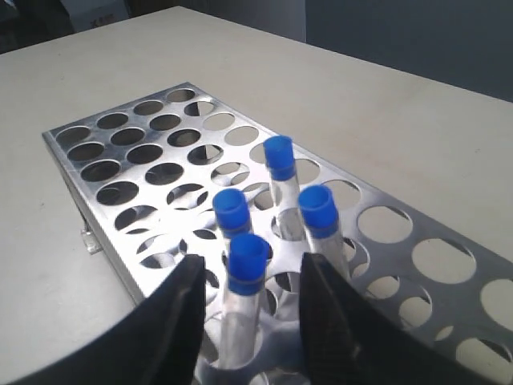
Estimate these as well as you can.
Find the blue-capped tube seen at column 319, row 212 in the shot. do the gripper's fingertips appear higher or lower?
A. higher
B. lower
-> B
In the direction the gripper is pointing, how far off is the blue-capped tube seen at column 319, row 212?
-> 0.4 inches.
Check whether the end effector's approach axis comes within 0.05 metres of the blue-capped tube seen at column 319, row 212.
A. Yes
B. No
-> A
